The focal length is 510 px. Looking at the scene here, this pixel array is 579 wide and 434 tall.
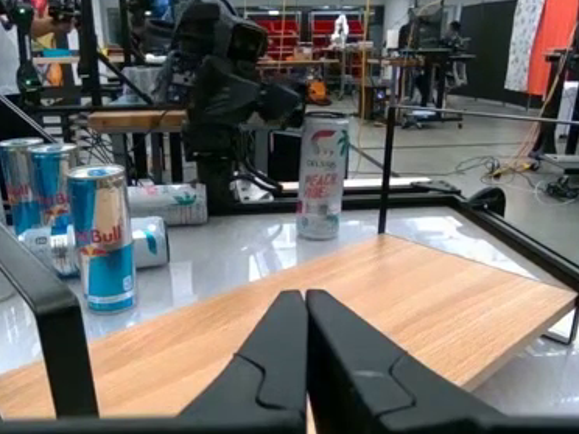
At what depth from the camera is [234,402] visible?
0.204 ft

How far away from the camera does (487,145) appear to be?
14.754 feet

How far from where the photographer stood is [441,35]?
4130 mm

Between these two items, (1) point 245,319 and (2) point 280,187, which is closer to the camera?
(1) point 245,319

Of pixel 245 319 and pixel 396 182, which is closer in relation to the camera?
pixel 245 319

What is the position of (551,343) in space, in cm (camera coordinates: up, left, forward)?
(-10.3, -21.4, 42.7)

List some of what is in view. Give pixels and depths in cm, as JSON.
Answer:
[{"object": "shelf", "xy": [380, 307], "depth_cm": 37.7}]

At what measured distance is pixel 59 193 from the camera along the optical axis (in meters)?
0.586

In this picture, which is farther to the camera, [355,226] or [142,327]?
[355,226]

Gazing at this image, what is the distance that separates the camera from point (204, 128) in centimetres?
68.7

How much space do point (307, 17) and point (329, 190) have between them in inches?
157.59

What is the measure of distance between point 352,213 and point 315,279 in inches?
14.15

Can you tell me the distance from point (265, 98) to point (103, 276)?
11.06 inches

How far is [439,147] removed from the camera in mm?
4394

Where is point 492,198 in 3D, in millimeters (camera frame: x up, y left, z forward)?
(26, -293, 763)

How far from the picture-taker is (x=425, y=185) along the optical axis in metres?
0.835

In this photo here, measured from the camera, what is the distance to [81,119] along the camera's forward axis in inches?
87.21

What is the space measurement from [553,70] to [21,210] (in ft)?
13.082
